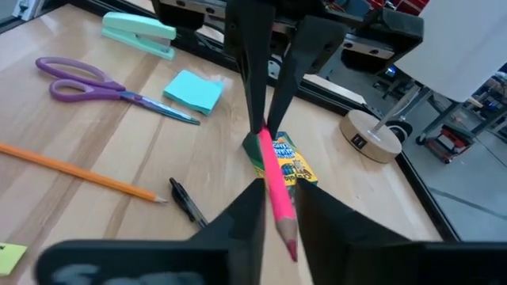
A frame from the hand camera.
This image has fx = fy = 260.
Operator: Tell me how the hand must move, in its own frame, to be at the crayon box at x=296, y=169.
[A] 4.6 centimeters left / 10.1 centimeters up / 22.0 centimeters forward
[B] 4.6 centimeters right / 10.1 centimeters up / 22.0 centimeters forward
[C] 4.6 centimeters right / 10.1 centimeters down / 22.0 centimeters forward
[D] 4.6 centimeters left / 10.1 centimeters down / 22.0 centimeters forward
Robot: [C] 4.6 centimeters right / 10.1 centimeters down / 22.0 centimeters forward
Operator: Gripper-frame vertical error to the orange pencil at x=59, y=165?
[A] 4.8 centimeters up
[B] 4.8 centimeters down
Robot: [B] 4.8 centimeters down
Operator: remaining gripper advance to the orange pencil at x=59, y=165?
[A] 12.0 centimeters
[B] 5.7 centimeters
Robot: [A] 12.0 centimeters
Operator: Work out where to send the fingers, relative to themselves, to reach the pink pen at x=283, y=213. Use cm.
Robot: 0.0 centimeters right / 0.2 centimeters down / 1.6 centimeters back
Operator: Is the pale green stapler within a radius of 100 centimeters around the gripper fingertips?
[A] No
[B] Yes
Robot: [B] Yes
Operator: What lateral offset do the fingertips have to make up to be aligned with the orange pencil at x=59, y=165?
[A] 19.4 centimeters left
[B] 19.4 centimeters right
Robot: [A] 19.4 centimeters left
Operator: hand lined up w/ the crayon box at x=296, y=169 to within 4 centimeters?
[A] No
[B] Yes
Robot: [A] No
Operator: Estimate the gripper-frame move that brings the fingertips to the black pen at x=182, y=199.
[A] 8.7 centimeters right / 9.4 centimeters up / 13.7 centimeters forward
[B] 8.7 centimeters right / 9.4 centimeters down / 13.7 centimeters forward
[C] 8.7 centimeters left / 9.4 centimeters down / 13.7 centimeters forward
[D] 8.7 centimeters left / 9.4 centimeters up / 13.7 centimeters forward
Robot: [C] 8.7 centimeters left / 9.4 centimeters down / 13.7 centimeters forward
